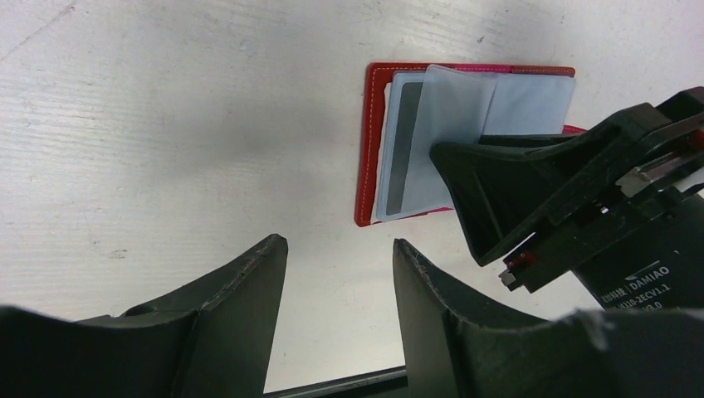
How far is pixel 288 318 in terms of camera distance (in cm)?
26.1

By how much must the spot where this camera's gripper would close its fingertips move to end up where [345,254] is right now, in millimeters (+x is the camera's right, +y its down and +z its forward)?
(2, 19, 104)

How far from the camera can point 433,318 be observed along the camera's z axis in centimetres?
7.5

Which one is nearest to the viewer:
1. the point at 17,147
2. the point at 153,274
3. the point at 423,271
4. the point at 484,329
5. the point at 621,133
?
the point at 484,329

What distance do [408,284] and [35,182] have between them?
172 mm

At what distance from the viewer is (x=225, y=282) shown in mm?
93

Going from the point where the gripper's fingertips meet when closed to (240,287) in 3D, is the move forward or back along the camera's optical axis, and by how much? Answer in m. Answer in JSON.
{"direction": "back", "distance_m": 0.059}

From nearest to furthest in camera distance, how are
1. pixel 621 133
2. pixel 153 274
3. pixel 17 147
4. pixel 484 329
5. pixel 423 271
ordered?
pixel 484 329 → pixel 423 271 → pixel 621 133 → pixel 17 147 → pixel 153 274

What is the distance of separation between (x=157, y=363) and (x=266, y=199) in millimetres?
161

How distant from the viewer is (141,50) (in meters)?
0.154

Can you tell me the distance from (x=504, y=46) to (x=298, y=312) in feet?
0.746

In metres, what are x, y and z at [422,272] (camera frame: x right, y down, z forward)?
(0.020, 0.019, 0.102)

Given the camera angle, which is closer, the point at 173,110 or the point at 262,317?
the point at 262,317

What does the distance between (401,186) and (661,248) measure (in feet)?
0.435

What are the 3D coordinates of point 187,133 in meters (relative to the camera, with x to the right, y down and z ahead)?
(-0.080, -0.034, 0.177)

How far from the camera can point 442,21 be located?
20.2 cm

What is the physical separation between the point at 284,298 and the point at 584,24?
0.281m

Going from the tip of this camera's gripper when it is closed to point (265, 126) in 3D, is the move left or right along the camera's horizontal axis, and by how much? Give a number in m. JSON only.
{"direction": "left", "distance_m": 0.040}

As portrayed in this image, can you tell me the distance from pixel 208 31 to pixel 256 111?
0.137 ft

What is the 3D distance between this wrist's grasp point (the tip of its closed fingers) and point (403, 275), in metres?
0.040

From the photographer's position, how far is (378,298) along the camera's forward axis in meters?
0.289

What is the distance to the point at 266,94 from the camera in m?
0.183

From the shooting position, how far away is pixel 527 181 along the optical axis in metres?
0.173

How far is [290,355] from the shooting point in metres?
0.280

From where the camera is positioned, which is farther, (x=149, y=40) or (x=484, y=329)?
(x=149, y=40)

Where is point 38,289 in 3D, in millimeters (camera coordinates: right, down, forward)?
(-160, 44, 182)

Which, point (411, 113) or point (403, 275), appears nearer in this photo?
point (403, 275)
